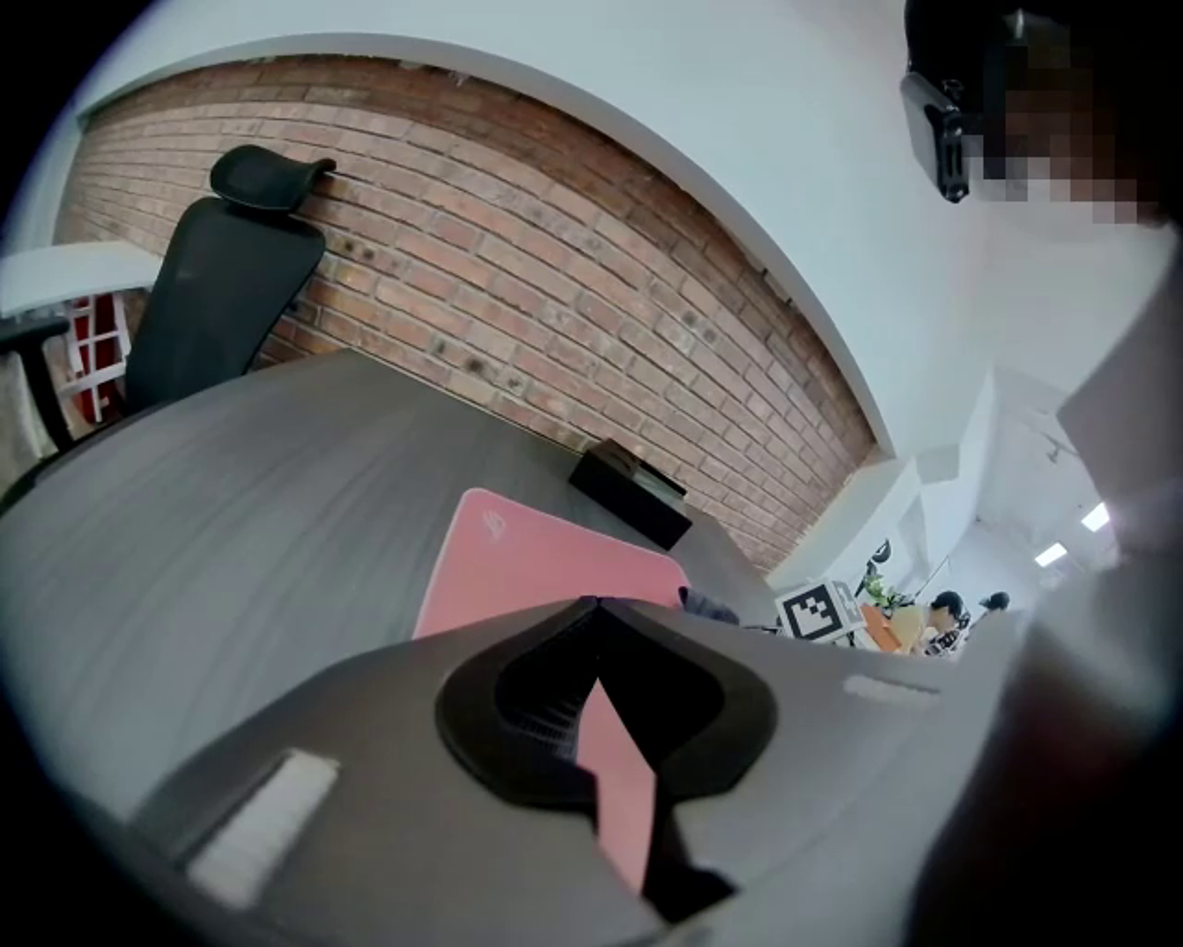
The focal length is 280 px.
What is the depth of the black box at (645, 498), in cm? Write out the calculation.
True span ≈ 24.6 cm
Edges: (583, 455), (687, 528)
Span in the image = √((687 − 583)² + (528 − 455)²) = 127 px
Distance = focal length × true span ÷ span in the image = 280 × 24.6 ÷ 127 = 54.2 cm
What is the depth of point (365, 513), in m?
0.23
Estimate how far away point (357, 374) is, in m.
0.42
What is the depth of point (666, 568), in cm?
46.8
